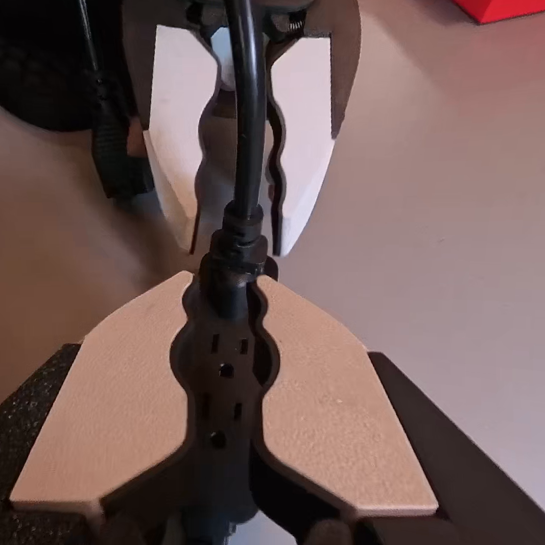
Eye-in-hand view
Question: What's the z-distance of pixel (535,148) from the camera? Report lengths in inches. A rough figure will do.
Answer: 13in.

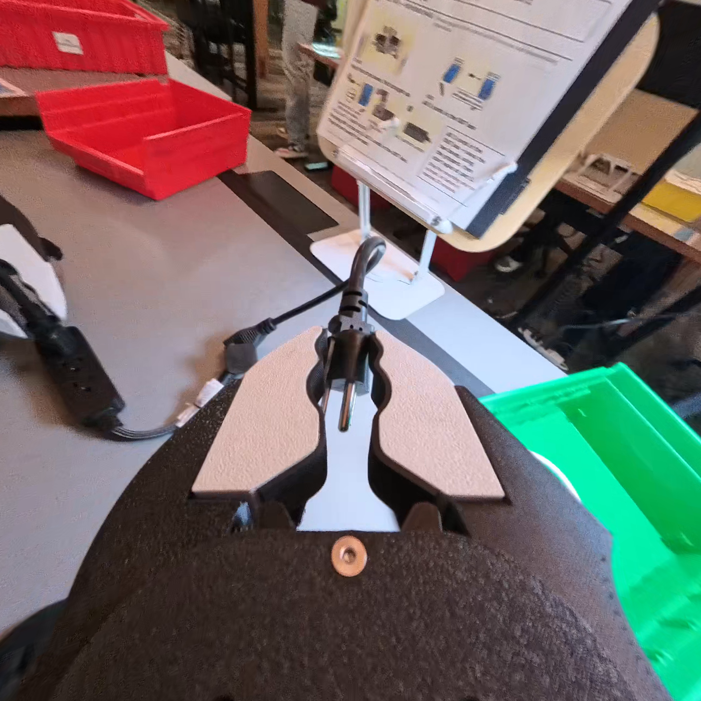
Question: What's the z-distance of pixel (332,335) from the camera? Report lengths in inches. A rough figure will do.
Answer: 5in.

